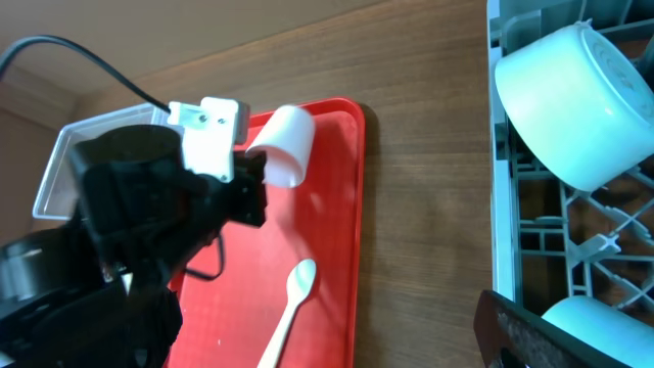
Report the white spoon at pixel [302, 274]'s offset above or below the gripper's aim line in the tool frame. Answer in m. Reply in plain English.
The up/down offset of the white spoon at pixel [302, 274] from the tool axis, in gripper coordinates, is 0.187 metres down.

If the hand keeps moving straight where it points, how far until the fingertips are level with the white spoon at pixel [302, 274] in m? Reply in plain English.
Projected onto the approach axis, the distance from the fingertips to the white spoon at pixel [302, 274] comes to 0.236 metres.

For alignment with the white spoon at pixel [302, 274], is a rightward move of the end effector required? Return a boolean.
false

